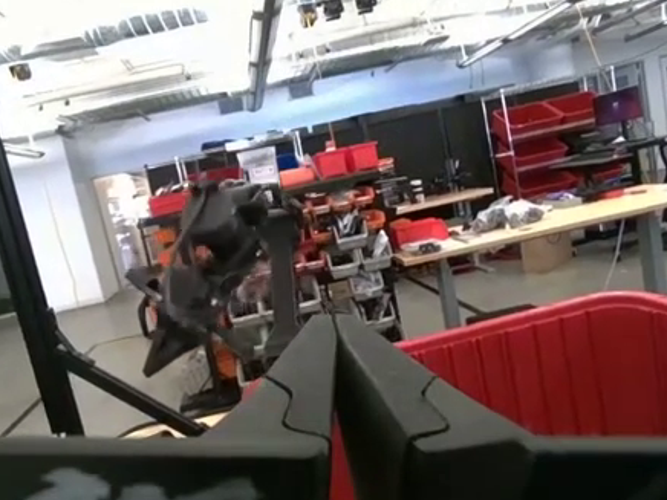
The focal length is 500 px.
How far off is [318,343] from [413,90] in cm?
569.8

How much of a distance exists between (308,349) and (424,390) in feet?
0.073

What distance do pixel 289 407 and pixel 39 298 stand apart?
2.598ft

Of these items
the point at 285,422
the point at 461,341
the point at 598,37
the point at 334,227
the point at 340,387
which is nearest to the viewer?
the point at 285,422

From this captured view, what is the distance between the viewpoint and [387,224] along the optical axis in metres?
2.731

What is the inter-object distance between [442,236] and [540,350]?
2.272 meters

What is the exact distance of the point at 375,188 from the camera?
258.2 cm

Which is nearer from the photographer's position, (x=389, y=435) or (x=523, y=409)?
(x=389, y=435)

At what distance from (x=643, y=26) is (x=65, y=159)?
6.425 m

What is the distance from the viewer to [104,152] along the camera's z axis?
515.7 cm

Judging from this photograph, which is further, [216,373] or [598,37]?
[598,37]

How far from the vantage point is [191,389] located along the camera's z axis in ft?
10.478

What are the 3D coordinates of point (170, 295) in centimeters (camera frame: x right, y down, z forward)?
(-19.3, 5.4, 56.7)

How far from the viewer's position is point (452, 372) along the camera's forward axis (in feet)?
1.710

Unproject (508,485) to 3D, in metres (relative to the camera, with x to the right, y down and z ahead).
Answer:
(0.014, 0.019, 0.040)

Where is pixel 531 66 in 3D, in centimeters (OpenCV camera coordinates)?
(213.6, -199.7, 560.5)

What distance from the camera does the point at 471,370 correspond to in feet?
1.732

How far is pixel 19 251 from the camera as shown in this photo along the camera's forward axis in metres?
0.695

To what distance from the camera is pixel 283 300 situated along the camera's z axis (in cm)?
82.4

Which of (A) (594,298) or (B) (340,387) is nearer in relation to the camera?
(B) (340,387)

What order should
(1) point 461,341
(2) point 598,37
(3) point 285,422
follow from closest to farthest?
1. (3) point 285,422
2. (1) point 461,341
3. (2) point 598,37

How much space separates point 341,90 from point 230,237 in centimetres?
511.9

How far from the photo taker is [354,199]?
2.517 m
